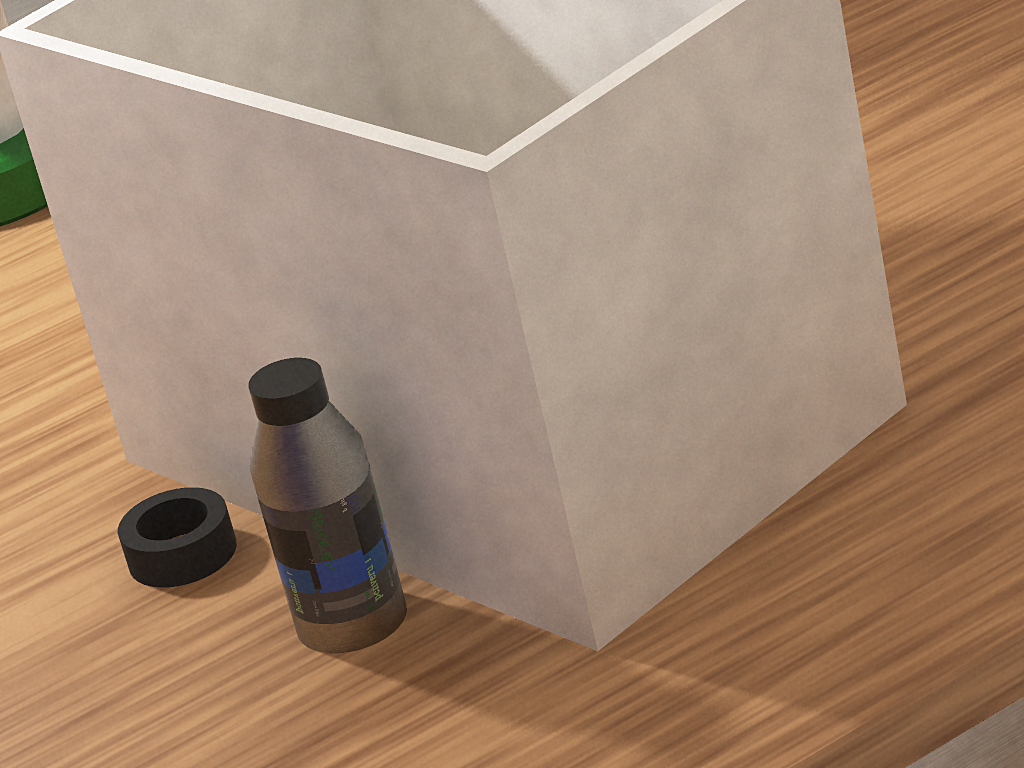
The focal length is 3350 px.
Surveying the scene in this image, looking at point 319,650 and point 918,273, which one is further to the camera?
point 918,273

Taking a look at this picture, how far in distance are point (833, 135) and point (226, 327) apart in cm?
26.8

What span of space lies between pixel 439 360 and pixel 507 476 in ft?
0.175

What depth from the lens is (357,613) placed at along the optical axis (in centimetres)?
136.6

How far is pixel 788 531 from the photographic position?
4.546 ft

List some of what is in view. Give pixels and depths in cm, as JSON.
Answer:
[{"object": "bottle", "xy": [322, 512], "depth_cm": 134.0}]

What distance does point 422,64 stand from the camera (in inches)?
61.31

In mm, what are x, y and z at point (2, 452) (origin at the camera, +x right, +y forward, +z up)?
(-239, 1571, -32)

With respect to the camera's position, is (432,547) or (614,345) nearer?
(614,345)

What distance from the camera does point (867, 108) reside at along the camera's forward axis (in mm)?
1691

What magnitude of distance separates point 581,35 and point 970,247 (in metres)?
0.221

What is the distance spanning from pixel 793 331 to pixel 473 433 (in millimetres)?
149

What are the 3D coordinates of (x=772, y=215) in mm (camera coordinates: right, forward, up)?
(105, 1353, 68)

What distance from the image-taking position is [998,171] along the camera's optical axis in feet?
5.277

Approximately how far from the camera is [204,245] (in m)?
1.396

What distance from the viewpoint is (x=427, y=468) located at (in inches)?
53.60

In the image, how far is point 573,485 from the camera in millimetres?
1306

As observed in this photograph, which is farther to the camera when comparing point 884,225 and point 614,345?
point 884,225
